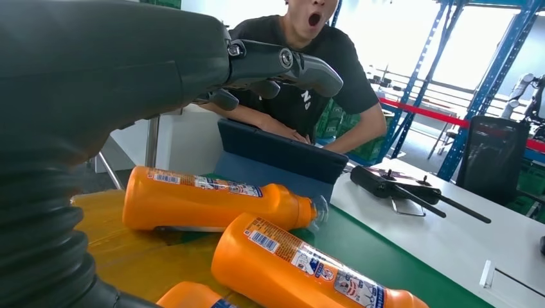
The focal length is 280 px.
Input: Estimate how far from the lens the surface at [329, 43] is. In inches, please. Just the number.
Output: 33.9
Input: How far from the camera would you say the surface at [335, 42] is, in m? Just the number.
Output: 0.864
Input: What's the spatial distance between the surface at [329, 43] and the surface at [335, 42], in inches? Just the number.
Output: 0.9
